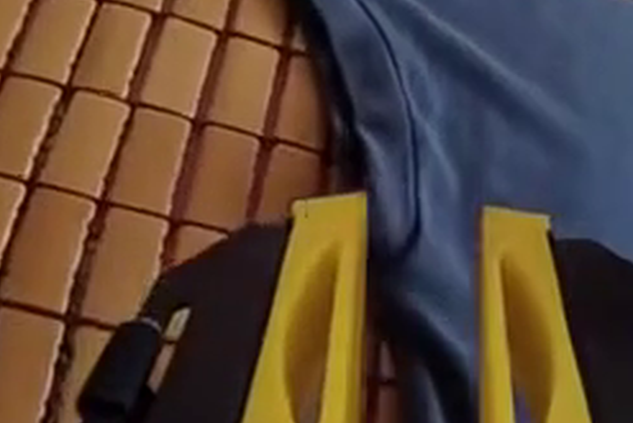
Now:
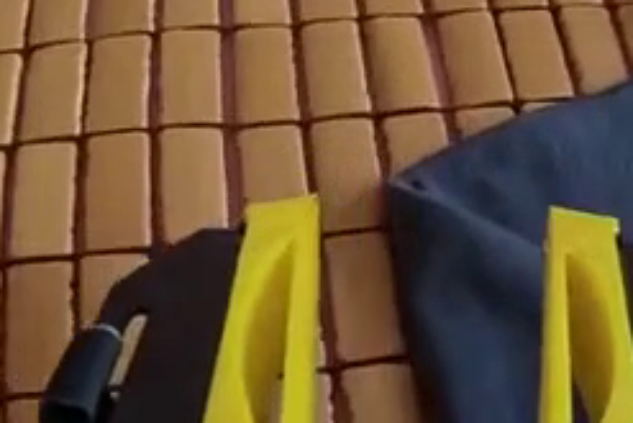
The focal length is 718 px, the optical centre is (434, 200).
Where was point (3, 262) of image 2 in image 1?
out of view
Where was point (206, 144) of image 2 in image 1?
out of view
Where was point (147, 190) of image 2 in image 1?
out of view
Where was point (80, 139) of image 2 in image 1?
out of view
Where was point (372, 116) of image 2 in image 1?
out of view
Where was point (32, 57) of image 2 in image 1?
out of view
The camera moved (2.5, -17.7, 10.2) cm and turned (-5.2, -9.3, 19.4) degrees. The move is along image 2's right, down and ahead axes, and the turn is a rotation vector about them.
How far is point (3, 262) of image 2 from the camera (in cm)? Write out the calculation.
In image 1: out of view, so can't triangulate
Depth ≈ 18.2 cm
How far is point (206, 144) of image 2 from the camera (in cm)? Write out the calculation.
In image 1: out of view, so can't triangulate
Depth ≈ 20.5 cm
